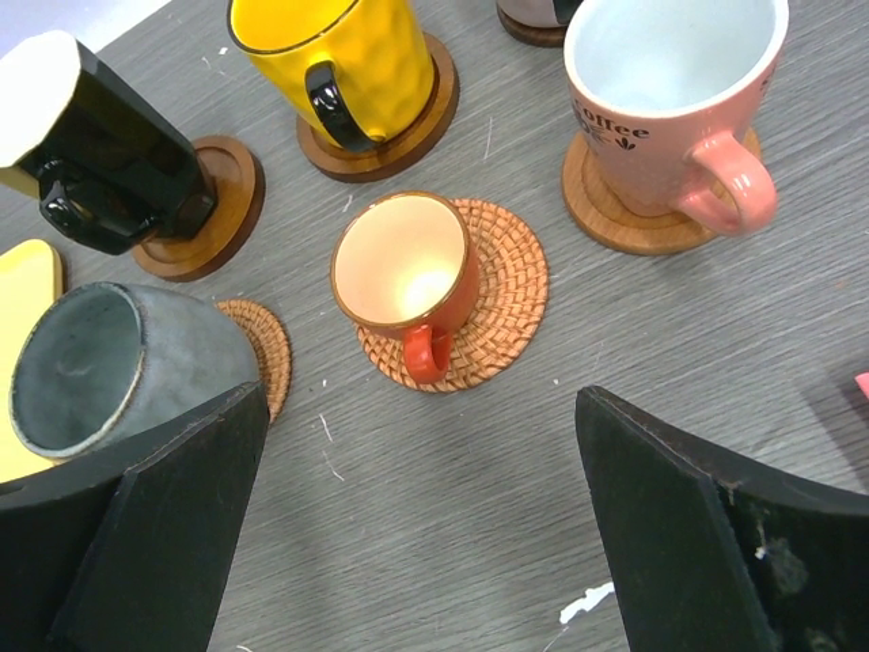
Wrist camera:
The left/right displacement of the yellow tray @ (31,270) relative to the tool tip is 0.309 metres to the left.
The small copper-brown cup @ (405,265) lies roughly 0.091 metres from the fingertips.
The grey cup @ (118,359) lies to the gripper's left.
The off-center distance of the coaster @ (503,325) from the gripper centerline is 0.039 metres to the right.
